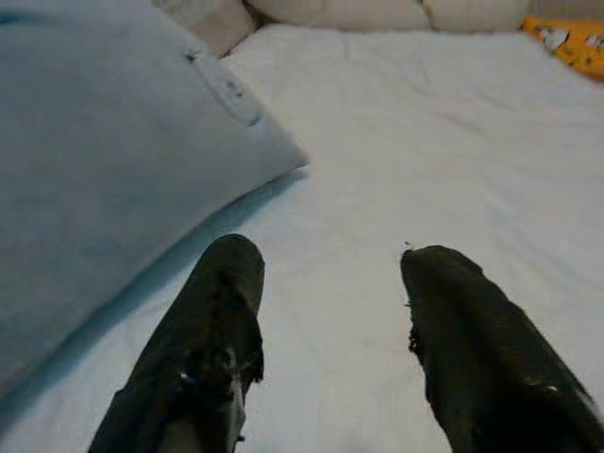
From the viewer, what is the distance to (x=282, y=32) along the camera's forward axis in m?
0.960

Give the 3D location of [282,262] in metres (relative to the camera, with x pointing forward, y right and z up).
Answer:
(0.344, -0.016, -0.034)

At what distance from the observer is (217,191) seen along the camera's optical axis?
1.097 feet

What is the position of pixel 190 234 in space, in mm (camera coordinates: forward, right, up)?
(366, -105, -9)

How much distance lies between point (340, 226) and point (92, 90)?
0.238 m

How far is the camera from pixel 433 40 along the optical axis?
2.982 feet

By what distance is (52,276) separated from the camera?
252 millimetres

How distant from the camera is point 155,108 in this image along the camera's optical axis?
0.289 meters

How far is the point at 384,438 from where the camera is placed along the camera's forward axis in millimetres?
230

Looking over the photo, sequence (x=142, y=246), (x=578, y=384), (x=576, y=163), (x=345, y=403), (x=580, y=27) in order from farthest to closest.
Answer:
(x=580, y=27), (x=576, y=163), (x=142, y=246), (x=345, y=403), (x=578, y=384)

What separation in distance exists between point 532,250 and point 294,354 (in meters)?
0.248

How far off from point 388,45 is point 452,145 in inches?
18.46

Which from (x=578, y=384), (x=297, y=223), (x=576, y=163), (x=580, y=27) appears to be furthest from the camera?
(x=580, y=27)

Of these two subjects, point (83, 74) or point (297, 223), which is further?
point (297, 223)

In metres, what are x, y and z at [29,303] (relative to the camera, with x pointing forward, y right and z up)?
(0.245, -0.172, -0.050)

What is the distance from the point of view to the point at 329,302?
30.9 centimetres

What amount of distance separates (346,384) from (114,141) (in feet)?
0.758

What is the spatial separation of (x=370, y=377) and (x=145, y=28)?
0.311m

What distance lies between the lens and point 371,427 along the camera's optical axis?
0.770 feet

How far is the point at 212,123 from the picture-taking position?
0.323 metres

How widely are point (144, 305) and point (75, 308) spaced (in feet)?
0.152

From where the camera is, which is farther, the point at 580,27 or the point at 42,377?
the point at 580,27

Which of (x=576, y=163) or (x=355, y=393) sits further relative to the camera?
(x=576, y=163)
